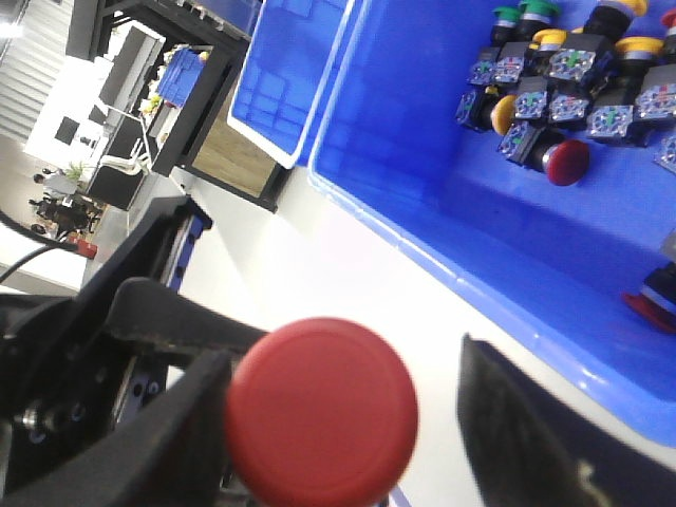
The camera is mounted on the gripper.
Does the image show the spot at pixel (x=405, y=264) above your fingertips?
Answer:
Yes.
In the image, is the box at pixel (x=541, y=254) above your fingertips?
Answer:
Yes.
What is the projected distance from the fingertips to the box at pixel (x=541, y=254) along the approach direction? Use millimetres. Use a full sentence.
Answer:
The approach depth from the fingertips to the box at pixel (x=541, y=254) is about 322 mm.
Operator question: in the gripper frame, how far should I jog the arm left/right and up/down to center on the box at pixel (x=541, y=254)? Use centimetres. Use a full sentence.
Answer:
The in-plane displacement from the gripper axis to the box at pixel (x=541, y=254) amounts to 17.3 cm to the right and 9.8 cm down.
